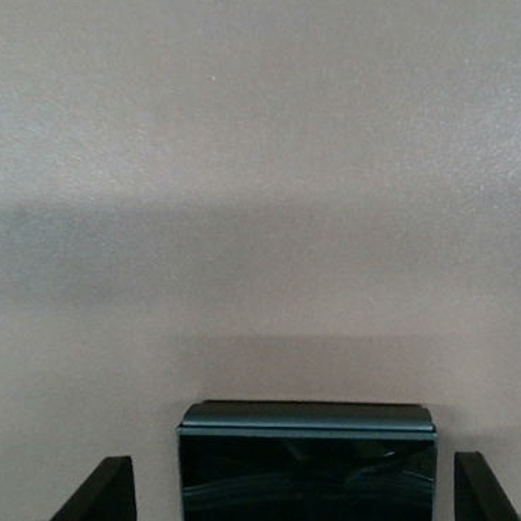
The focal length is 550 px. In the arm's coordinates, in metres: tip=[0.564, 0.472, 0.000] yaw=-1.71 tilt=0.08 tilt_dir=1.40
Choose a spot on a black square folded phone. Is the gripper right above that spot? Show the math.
Black square folded phone: at (309, 511)
Going straight down, the gripper lands at: (294, 464)
Offset right in the image ≈ 0.006 m
Offset up in the image ≈ -0.006 m
Image right, in the arm's axes = (cos(yaw), sin(yaw)) = (cos(-1.71), sin(-1.71)) = (-0.139, -0.990)
Image up, in the arm's axes = (-sin(yaw), cos(yaw)) = (0.990, -0.139)
Move = offset right × image right + offset up × image up = 0.006 × (-0.139, -0.990) + (-0.006) × (0.990, -0.139) = (-0.007, -0.005) m
Goal = tip + move = (0.564, 0.472) + (-0.007, -0.005) = (0.557, 0.467) m
Distance to move = √((-0.007)² + (-0.005)²) = 0.009 m
Lined up (within 0.02 m)? 0.009 < 0.02, so yes
